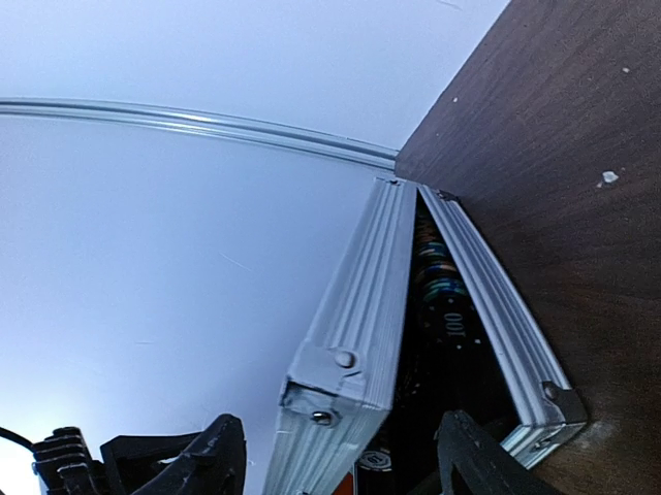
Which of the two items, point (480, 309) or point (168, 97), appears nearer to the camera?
point (480, 309)

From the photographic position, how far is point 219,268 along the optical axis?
497 millimetres

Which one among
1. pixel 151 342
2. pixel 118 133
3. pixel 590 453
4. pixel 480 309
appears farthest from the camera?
pixel 118 133

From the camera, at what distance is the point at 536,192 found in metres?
0.162

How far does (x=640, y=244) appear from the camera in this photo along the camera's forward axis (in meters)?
0.091

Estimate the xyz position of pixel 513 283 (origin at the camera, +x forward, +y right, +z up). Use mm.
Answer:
(169, 94, -20)

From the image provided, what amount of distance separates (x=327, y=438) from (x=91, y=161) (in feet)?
2.006

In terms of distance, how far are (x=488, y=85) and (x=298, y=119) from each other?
315 millimetres

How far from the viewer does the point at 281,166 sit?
543mm

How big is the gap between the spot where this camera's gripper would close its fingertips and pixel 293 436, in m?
0.022

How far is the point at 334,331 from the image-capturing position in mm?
111

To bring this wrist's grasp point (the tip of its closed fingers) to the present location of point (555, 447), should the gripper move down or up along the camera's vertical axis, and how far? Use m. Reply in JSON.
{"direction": "down", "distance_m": 0.024}

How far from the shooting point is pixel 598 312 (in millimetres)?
106

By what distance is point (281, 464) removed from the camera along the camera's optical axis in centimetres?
11.6

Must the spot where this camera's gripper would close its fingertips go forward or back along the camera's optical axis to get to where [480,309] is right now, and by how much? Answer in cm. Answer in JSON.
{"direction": "forward", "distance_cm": 4.7}

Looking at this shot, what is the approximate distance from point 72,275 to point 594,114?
642 mm

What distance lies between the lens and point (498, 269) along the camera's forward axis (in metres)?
0.174

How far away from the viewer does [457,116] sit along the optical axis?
0.291 meters

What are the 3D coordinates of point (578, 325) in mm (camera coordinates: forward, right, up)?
(115, 98, -32)

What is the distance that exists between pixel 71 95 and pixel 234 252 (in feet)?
1.440

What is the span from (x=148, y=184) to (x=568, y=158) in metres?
0.554

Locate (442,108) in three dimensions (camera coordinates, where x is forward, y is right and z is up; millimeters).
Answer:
(334, 111, 141)

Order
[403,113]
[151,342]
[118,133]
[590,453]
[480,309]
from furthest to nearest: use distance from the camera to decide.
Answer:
1. [118,133]
2. [151,342]
3. [403,113]
4. [480,309]
5. [590,453]

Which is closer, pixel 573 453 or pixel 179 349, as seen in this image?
pixel 573 453

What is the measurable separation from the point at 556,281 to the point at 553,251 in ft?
0.049

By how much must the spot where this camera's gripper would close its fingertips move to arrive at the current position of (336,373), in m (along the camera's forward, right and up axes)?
(0.004, -0.001, 0.018)

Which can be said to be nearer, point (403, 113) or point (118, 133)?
point (403, 113)
